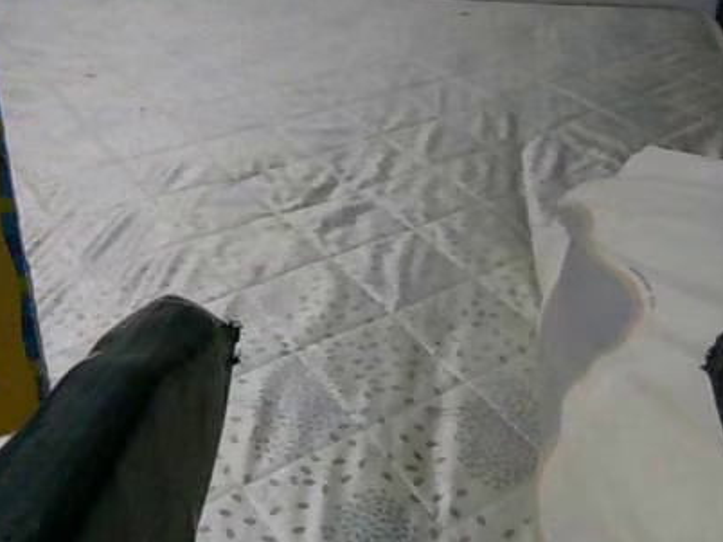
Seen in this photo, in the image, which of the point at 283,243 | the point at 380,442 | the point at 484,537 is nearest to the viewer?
the point at 484,537

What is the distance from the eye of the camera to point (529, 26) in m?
1.18

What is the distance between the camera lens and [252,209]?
77.5 cm

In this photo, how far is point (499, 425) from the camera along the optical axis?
54.0 cm

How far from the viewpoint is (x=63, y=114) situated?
95.5cm

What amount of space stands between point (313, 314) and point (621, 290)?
28.1 centimetres

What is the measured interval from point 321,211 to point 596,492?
1.561ft

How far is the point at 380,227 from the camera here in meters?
0.75

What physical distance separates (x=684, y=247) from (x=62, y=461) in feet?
1.48

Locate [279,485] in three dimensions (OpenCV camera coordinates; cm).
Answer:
(-5.6, 14.7, 50.1)

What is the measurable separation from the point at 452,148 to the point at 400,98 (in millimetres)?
147

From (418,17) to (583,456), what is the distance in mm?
988

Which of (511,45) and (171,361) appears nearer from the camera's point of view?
(171,361)

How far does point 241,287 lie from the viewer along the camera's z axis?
2.211ft

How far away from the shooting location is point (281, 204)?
78.3 centimetres

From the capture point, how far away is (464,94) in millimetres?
988

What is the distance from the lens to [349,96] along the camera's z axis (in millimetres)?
989

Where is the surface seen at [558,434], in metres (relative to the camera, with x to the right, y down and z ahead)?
(0.111, 0.092, 0.404)

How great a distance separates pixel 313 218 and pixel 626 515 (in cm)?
49.1

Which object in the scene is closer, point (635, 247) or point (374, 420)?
point (635, 247)

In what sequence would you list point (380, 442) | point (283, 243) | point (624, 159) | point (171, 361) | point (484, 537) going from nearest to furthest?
1. point (171, 361)
2. point (484, 537)
3. point (380, 442)
4. point (283, 243)
5. point (624, 159)

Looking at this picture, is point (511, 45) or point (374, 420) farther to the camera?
point (511, 45)

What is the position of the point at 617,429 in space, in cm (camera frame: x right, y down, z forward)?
(13.3, 8.2, 37.0)
